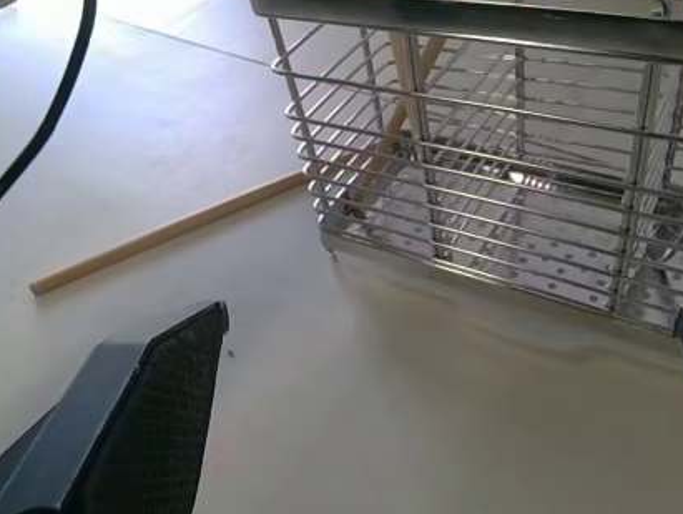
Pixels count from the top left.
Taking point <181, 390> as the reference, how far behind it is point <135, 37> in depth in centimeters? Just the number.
50.0
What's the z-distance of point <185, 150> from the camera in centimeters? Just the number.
43.5
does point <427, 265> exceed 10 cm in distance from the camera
Yes.
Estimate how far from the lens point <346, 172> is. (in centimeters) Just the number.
33.2
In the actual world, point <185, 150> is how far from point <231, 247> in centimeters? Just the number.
10.9
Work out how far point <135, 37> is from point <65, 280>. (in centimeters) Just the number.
30.3
